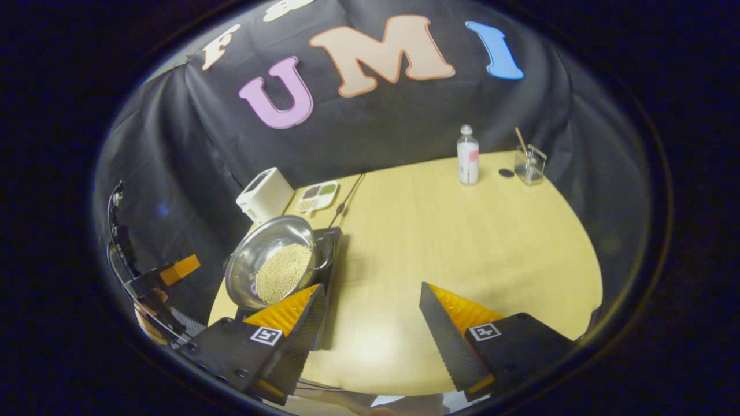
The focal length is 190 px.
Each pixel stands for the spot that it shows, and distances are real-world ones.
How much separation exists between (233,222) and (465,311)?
101.9 centimetres

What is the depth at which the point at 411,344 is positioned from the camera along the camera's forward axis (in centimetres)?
24.2

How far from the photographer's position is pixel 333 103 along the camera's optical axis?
489 mm

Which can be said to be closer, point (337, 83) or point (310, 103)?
point (337, 83)

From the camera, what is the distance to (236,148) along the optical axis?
62.5 centimetres

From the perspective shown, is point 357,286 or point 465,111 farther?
point 465,111

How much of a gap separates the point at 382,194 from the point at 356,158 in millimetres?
198

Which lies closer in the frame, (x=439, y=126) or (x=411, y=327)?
(x=411, y=327)

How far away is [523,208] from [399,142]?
0.461 metres

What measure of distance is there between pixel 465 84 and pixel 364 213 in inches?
22.72

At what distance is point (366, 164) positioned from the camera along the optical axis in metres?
0.681

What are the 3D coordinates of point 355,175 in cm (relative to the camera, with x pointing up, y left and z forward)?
(16.9, 6.2, 73.1)

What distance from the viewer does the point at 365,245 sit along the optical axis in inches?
18.01

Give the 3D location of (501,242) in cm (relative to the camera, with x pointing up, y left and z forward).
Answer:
(-7.5, -28.8, 32.9)

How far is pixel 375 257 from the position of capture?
0.422m

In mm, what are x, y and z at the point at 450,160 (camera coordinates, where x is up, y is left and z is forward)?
(219, -298, 619)

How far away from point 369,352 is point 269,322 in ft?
0.947

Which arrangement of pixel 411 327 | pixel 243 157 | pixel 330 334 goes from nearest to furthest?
pixel 411 327 < pixel 330 334 < pixel 243 157

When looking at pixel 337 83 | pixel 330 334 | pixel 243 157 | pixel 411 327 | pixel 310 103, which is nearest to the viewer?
pixel 411 327

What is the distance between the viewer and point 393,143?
600mm

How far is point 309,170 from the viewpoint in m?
0.721

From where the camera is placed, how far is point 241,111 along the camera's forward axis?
1.614ft

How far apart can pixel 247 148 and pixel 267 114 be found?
221mm
